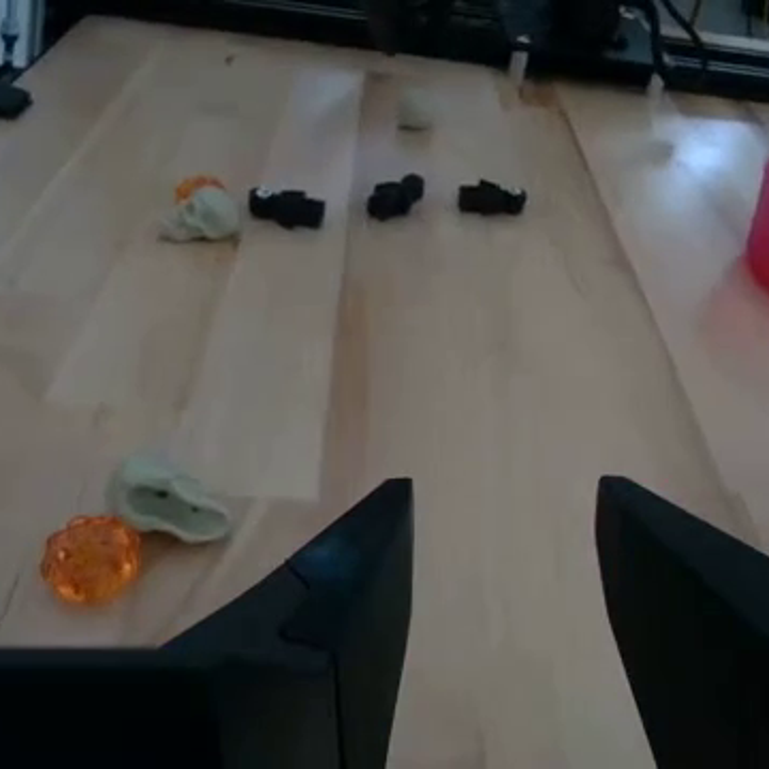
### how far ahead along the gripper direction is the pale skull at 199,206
The approach-axis offset between the TCP and the pale skull at 199,206 is 0.213 meters.

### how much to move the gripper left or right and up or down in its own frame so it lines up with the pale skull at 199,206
To center the pale skull at 199,206 on the tool axis, the gripper moves 0.113 meters to the left and 0.023 meters up.

